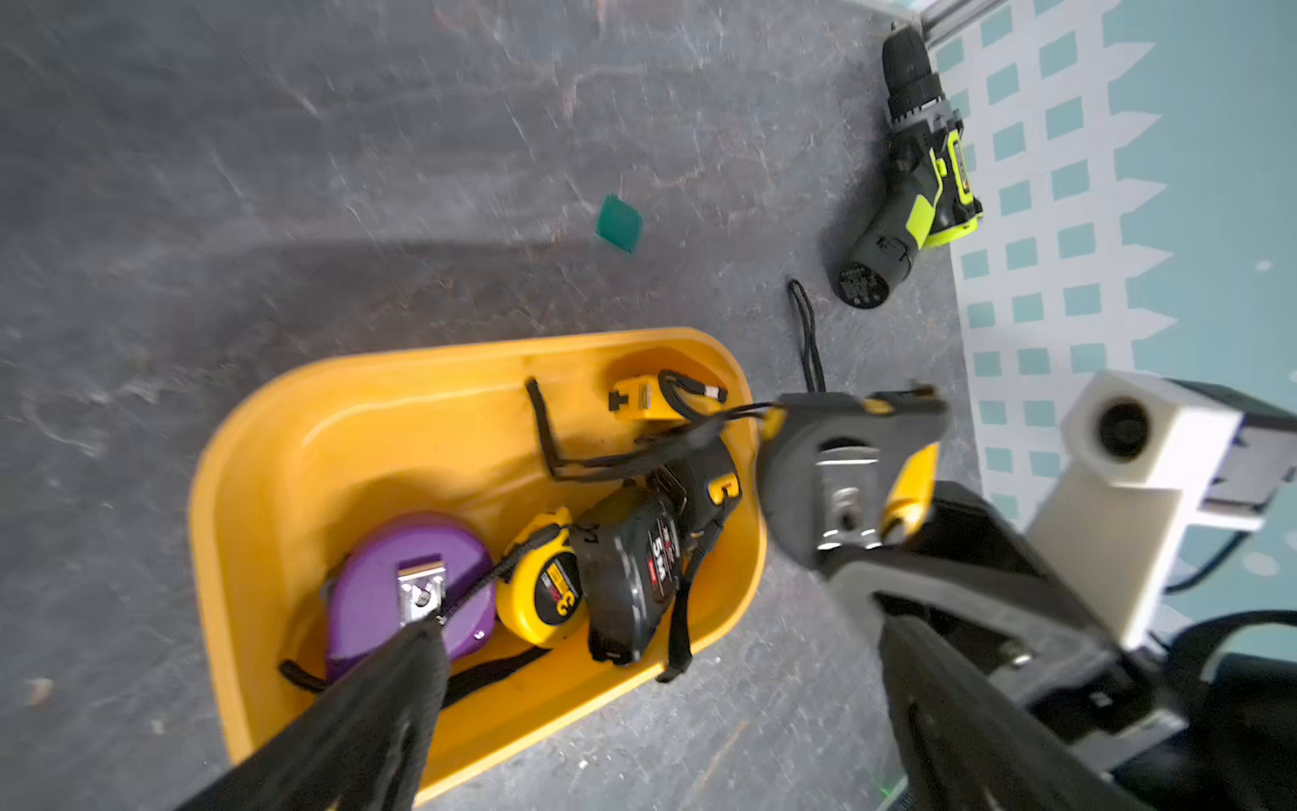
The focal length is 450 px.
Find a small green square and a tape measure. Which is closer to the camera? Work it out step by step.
Small green square: pixel (619, 226), depth ~ 30.0 cm
Tape measure: pixel (542, 609), depth ~ 22.9 cm
Compare the depths: 22.9 < 30.0
Answer: tape measure
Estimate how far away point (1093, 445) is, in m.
0.169
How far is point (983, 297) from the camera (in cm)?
57.7
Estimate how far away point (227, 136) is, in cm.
19.9
